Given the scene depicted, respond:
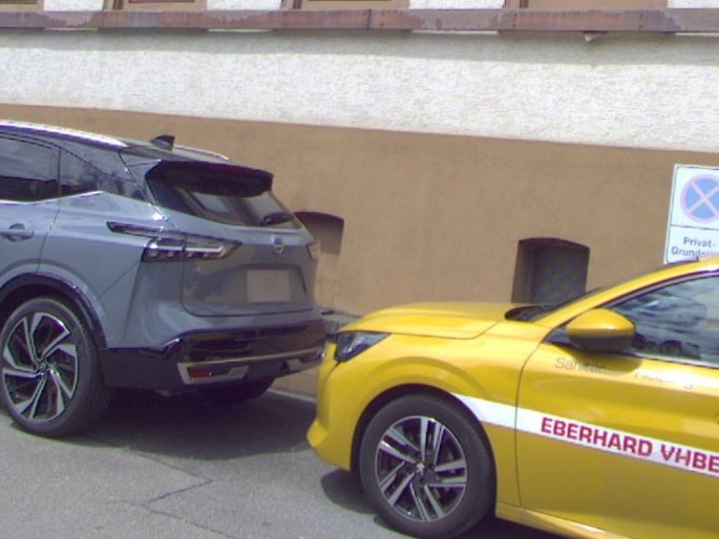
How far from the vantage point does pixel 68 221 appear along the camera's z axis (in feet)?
17.8

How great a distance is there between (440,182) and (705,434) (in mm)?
3500

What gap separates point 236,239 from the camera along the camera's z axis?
17.9 feet

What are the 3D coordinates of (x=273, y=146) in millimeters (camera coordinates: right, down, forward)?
(-652, -904, 7813)

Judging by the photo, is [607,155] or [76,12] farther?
[76,12]

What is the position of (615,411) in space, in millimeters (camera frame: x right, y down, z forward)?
(1011, 539, 4135)

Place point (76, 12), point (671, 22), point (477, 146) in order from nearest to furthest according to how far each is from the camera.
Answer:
point (671, 22) < point (477, 146) < point (76, 12)

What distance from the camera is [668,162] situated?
6430 mm

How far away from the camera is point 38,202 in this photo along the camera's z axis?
5636 mm

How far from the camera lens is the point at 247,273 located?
5669 millimetres

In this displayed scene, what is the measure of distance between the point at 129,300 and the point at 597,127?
3.24m

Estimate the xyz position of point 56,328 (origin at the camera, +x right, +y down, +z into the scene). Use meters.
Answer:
(-1.60, 0.30, 5.45)

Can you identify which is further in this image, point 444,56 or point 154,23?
point 154,23

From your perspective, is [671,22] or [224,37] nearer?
[671,22]

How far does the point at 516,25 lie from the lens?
685 cm

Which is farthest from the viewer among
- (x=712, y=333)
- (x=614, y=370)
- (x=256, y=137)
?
(x=256, y=137)

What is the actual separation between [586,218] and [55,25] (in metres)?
5.02

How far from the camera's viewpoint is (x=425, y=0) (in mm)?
7265

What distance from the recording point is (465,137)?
278 inches

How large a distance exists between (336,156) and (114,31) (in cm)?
252

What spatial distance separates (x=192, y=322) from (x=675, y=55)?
3.42 metres

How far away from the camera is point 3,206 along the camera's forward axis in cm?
566

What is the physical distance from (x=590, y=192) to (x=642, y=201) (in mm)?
336
